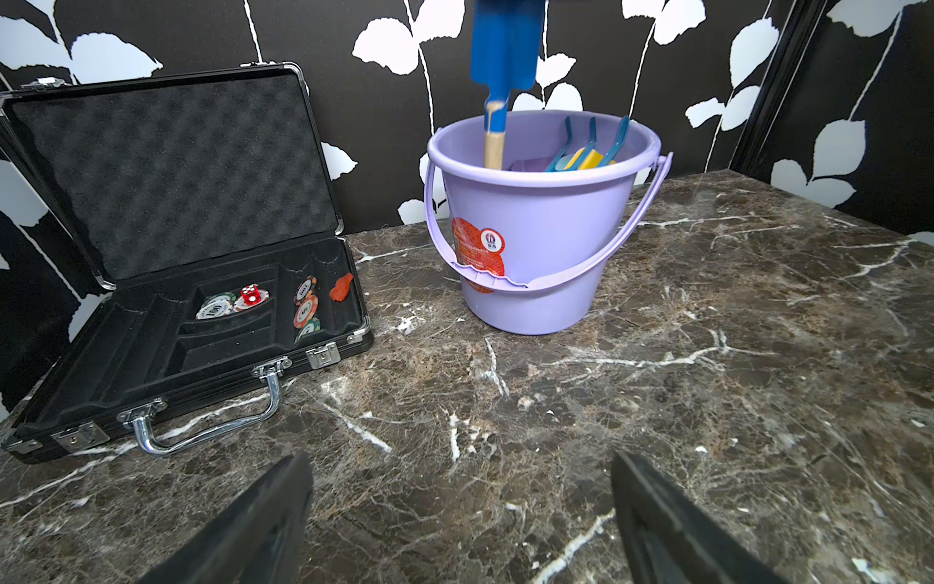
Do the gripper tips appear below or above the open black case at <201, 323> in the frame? Below.
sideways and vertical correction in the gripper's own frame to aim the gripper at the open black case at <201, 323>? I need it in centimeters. Left: 29.4 cm, down: 12.0 cm.
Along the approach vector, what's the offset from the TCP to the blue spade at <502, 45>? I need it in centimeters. Approximately 22.6 cm.
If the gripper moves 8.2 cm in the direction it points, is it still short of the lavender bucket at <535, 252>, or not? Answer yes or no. Yes.
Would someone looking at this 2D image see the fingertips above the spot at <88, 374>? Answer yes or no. No.
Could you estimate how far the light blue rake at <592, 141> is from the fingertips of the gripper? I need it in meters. Approximately 0.364 m.
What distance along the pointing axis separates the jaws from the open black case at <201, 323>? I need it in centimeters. Approximately 25.3 cm.
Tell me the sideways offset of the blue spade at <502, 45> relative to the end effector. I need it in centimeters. Right: 3.2 cm.
